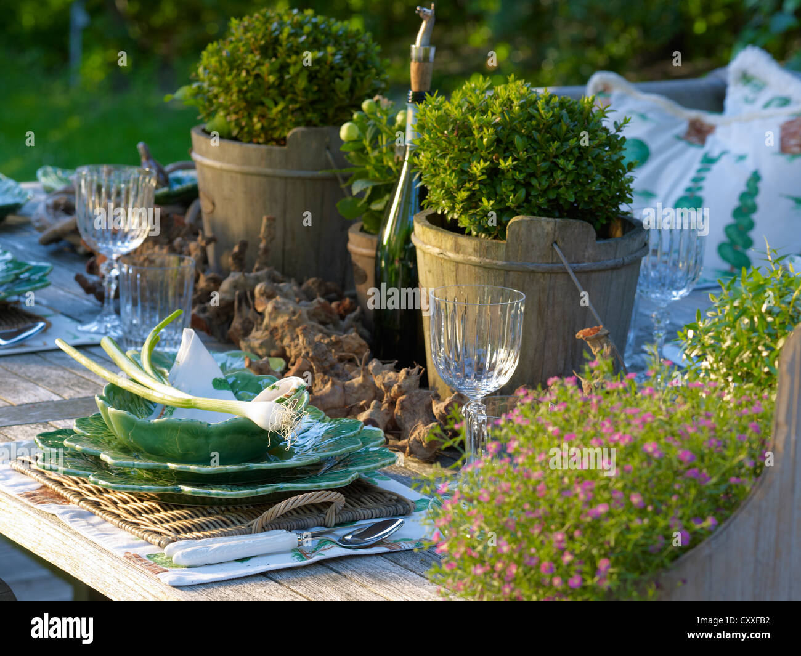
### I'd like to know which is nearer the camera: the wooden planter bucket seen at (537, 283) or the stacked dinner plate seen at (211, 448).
The stacked dinner plate is closer to the camera.

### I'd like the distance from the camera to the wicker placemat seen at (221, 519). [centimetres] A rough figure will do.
About 135 cm.

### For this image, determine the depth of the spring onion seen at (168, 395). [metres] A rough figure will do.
I'd estimate 1.39 m.

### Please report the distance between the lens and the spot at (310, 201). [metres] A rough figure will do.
2.12 m.

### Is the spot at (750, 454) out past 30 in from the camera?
Yes.

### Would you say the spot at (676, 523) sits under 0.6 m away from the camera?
No.

